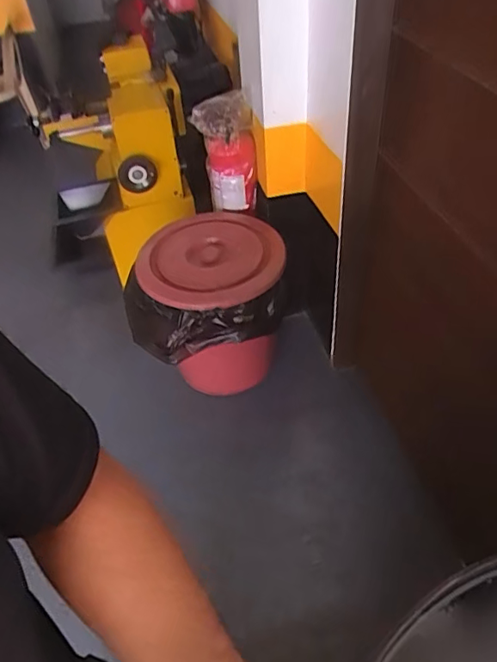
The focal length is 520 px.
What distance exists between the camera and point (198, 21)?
211.6cm

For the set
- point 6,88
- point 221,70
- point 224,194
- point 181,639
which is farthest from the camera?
point 6,88

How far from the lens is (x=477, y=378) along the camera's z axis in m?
1.506

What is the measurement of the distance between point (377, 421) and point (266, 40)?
1.228 m

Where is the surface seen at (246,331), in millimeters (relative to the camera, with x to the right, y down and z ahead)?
(-6, 1, 1520)

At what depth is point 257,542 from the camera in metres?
1.641

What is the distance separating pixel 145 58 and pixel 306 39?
83.1cm

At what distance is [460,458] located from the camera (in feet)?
4.973

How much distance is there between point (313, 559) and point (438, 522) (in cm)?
37.9

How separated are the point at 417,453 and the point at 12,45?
2.469 metres

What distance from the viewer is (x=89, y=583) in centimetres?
34.6

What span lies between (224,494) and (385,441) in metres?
0.567

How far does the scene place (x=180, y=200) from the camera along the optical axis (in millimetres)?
2002

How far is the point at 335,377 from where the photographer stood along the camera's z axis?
1927 millimetres

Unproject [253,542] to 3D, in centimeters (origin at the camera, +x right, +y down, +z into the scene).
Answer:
(1.5, 66.7, 164.3)

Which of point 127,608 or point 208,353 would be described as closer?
point 127,608

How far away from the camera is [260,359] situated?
1.812 metres

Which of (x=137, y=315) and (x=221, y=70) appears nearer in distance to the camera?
(x=137, y=315)

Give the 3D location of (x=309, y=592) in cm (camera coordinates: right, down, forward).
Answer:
(17.5, 75.8, 151.1)

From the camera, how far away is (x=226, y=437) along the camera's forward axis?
1.957 meters

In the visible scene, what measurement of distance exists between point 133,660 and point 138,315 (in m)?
1.290

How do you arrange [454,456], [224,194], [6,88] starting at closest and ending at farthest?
[454,456], [224,194], [6,88]

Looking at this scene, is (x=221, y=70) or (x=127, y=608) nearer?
(x=127, y=608)
